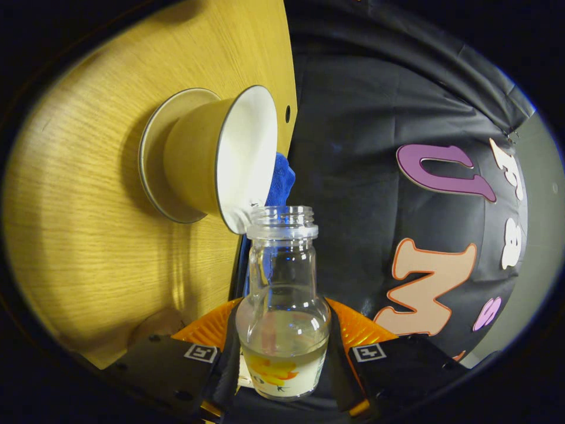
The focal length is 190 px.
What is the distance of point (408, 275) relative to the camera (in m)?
0.426

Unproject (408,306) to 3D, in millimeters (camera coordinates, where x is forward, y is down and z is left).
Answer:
(402, 317, -375)

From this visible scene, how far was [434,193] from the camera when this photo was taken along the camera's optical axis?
454 mm

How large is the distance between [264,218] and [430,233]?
57.5 centimetres

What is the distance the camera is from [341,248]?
498mm

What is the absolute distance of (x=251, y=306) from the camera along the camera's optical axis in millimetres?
101

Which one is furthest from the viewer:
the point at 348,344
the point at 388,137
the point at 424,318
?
the point at 388,137

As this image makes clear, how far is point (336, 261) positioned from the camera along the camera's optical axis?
1.614 feet

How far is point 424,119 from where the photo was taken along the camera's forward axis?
0.518m

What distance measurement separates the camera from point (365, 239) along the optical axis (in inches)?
19.24

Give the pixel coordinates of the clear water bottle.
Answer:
(283, 306)

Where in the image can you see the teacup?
(215, 156)

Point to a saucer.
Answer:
[153,156]

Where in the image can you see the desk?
[103, 235]

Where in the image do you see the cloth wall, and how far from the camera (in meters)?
(368, 176), 0.513 meters

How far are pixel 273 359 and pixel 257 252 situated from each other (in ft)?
0.257

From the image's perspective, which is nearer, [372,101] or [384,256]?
[384,256]

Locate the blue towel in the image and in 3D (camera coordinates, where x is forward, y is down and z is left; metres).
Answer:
[280, 179], at (0.363, -0.071, 0.004)

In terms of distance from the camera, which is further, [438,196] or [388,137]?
[388,137]

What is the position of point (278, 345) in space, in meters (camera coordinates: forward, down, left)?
(0.084, 0.087, 0.003)

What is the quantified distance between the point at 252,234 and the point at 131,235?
8.6cm

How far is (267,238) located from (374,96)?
796mm

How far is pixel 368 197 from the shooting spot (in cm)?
51.4
